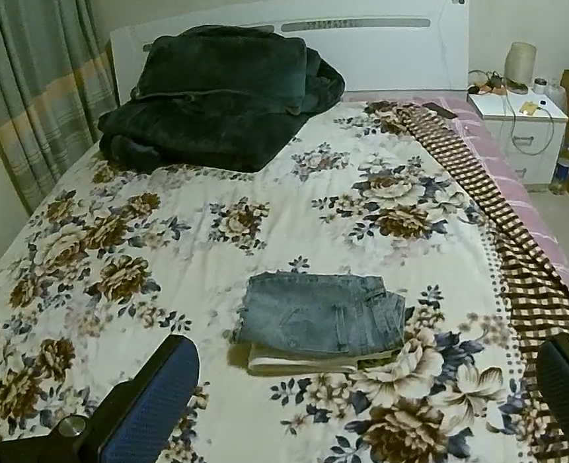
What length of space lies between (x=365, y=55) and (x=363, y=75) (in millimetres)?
108

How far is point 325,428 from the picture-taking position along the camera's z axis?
0.757m

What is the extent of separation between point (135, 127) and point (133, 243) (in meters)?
0.526

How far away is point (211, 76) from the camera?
64.63 inches

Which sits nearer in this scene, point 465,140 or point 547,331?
point 547,331

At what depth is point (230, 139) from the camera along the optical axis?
1.512 m

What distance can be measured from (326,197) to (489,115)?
101.9 cm

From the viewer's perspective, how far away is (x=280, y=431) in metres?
0.771

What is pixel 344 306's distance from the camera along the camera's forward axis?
89.7cm

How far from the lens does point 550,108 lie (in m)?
1.722

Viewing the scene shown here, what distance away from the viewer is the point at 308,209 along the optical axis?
129.8 centimetres

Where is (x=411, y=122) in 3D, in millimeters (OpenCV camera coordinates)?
(542, -478, 1657)

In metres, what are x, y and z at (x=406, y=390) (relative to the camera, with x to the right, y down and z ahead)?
(0.246, 0.338, 0.781)

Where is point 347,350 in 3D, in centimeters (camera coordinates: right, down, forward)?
(12.6, 24.9, 81.3)

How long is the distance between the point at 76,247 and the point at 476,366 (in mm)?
1288

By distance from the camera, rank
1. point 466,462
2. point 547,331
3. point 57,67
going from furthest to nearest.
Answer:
point 57,67 → point 547,331 → point 466,462

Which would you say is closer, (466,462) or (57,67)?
(466,462)

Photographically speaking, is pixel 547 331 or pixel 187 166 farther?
pixel 187 166

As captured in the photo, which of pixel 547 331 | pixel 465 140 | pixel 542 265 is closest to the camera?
pixel 547 331

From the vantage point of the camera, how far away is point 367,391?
79.8cm

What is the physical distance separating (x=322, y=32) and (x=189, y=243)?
4.245 feet

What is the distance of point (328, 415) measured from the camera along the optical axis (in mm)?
778

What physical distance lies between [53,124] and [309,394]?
1.838 meters
